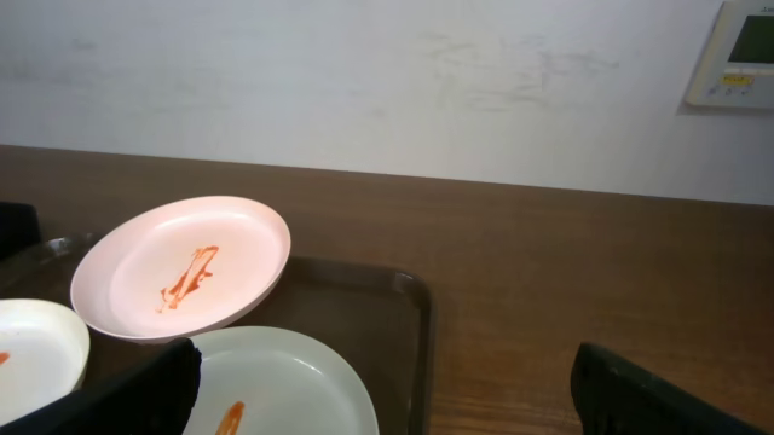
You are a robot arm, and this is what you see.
Q: lateral offset of the small tray at (356,306) from the end effector's fingertips. Answer in a sentence. Laterally, the small tray at (356,306) lies away from the gripper tips by 2.7 centimeters to the left.
Robot self-check: advance 50 centimeters in gripper direction; still short of the small tray at (356,306)? Nope.
